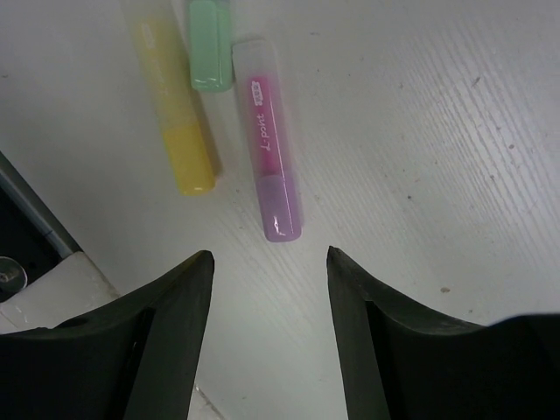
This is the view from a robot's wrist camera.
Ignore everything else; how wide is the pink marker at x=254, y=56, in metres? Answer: 0.022 metres
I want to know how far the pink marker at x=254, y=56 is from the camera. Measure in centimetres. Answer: 19.0 centimetres
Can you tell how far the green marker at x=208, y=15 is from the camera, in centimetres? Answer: 17.7 centimetres
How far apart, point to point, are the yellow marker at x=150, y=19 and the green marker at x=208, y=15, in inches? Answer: 1.6 inches
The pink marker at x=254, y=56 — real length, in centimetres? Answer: 11.6 centimetres
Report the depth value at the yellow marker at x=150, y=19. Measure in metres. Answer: 0.192 metres
